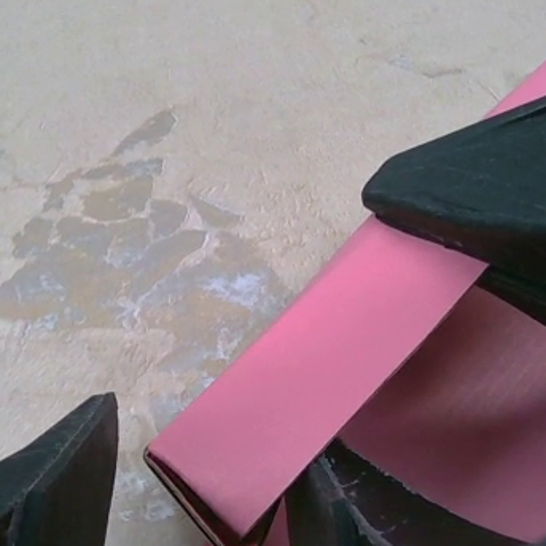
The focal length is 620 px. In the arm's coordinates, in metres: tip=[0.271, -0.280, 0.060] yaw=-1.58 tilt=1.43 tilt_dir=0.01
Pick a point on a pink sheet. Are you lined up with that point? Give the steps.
Pink sheet: at (500, 421)
Where the gripper would land if lowered vertically: (215, 481)
Gap right in the image ~ 0.088 m
Gap up in the image ~ 0.017 m
Image right, in the arm's axes = (cos(yaw), sin(yaw)) = (cos(-1.58), sin(-1.58)) = (-0.009, -1.000)
Image up, in the arm's axes = (-sin(yaw), cos(yaw)) = (1.000, -0.009)
Move = gap right * image right + gap up * image up = 0.088 * (-0.009, -1.000) + 0.017 * (1.000, -0.009) = (0.016, -0.088) m
Target = tip + move = (0.271, -0.280) + (0.016, -0.088) = (0.287, -0.368) m
Length of the move = sqrt(0.016**2 + (-0.088)**2) = 0.089 m
Lined up (within 0.02 m)? 0.089 >= 0.02, so no
